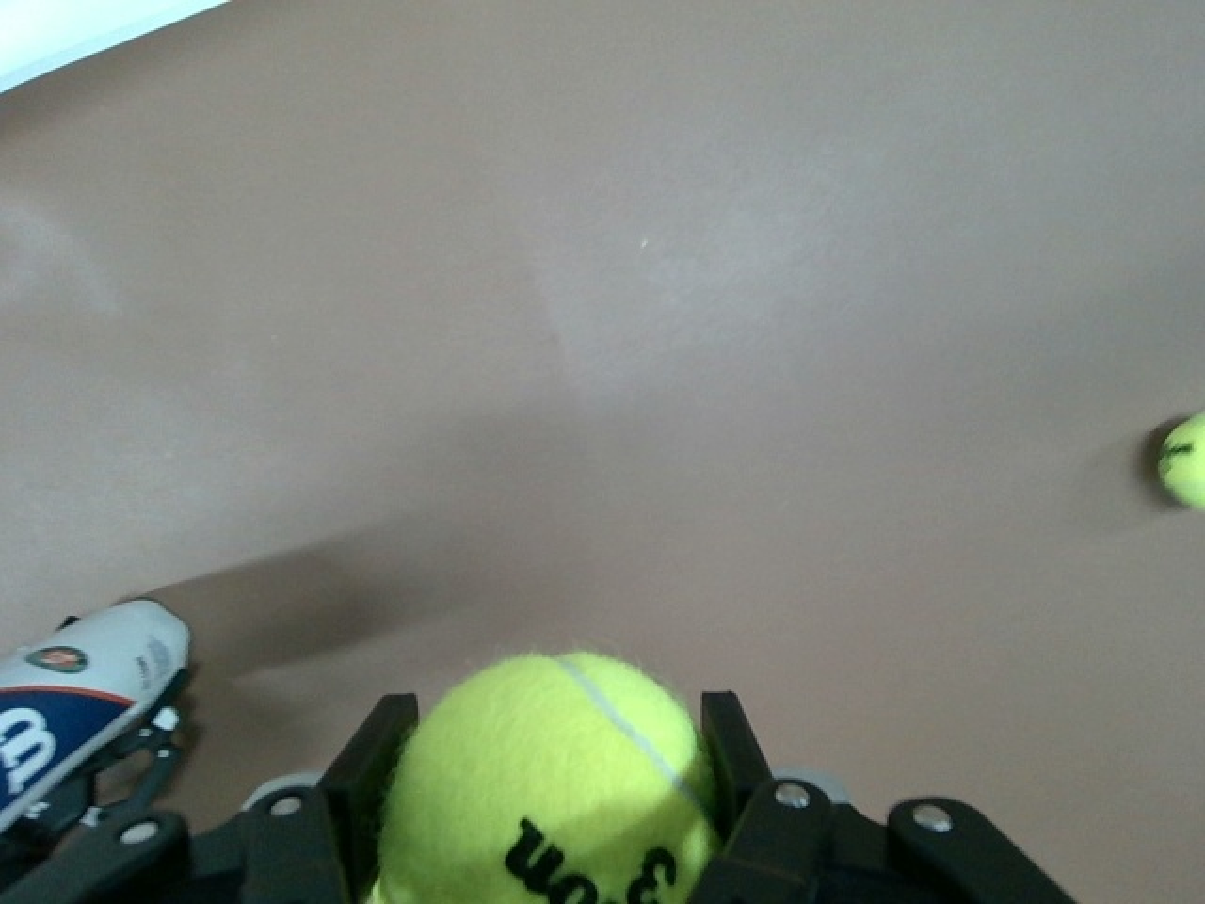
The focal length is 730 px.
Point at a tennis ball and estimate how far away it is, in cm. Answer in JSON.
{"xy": [554, 791], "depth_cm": 11.4}
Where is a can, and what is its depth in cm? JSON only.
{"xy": [81, 709], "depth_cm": 39.4}
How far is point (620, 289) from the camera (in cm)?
50.3
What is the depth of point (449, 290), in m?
0.500
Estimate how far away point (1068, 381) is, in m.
0.518
